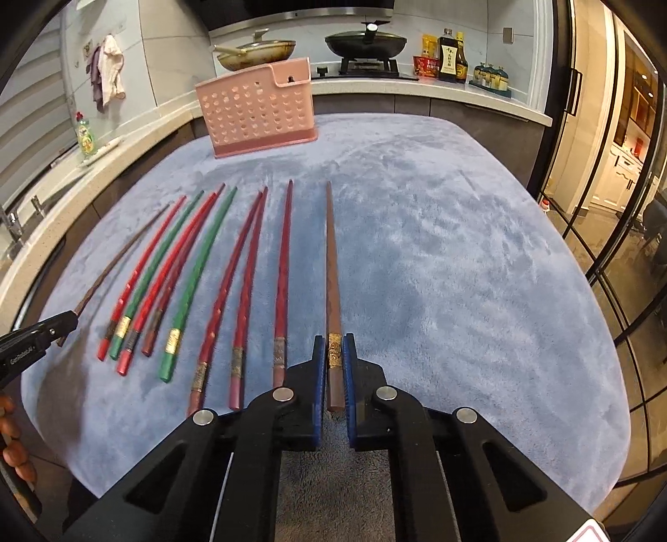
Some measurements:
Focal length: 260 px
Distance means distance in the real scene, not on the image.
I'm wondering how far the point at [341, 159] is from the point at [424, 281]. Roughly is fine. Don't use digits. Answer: twenty-two centimetres
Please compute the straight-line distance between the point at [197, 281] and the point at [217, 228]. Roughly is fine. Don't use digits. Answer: seven centimetres
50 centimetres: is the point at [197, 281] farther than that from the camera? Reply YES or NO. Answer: NO
